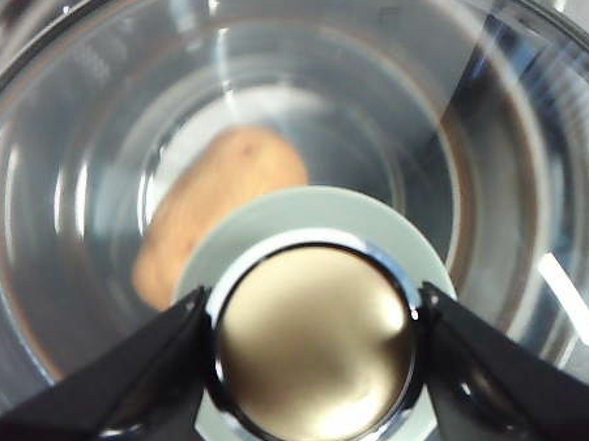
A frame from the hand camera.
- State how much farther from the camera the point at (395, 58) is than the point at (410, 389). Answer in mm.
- ~145 millimetres
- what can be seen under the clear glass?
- an orange-brown, potato-like lump
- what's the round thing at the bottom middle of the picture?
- it's a shiny gold knob with a silver rim.
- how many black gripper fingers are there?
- there are two black gripper fingers.
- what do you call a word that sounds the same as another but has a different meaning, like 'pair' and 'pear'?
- it's called a homophone.
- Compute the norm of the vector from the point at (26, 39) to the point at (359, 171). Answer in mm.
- ~155 millimetres
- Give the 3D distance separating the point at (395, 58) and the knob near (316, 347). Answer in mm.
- ~180 millimetres
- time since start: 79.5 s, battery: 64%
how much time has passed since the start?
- 79.5 s
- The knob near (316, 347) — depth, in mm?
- ~109 millimetres
